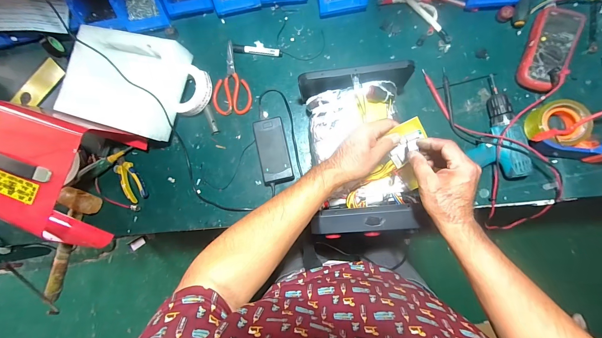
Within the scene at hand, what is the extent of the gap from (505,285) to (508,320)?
0.126ft

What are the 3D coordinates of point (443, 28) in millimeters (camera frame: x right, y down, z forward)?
(336, -333, 659)

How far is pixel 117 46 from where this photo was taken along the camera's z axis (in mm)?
663

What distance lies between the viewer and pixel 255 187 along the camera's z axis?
0.684 meters

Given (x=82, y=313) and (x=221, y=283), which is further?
(x=82, y=313)

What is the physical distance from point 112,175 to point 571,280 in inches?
73.75

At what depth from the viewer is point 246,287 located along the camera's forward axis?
1.073ft

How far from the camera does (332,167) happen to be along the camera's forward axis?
41.7 centimetres

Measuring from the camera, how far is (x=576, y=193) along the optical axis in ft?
2.086

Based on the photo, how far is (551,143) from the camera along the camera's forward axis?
0.581 m

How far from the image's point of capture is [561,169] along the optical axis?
632 millimetres

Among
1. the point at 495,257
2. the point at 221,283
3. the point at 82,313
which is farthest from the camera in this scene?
the point at 82,313

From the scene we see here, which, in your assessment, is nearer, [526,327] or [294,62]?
[526,327]

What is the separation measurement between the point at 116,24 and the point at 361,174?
73.9cm

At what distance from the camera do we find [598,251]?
1289 millimetres

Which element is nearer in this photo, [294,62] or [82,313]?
[294,62]

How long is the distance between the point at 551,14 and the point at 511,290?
0.626 meters

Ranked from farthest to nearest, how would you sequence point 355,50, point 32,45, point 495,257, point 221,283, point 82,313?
point 82,313, point 32,45, point 355,50, point 495,257, point 221,283

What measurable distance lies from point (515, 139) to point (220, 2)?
0.736m

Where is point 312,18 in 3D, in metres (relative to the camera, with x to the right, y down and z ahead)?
(0.028, -0.379, 0.692)

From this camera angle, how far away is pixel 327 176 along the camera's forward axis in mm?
408

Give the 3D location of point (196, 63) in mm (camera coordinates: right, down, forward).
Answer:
(-266, -270, 692)

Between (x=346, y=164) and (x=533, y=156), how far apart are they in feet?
1.624
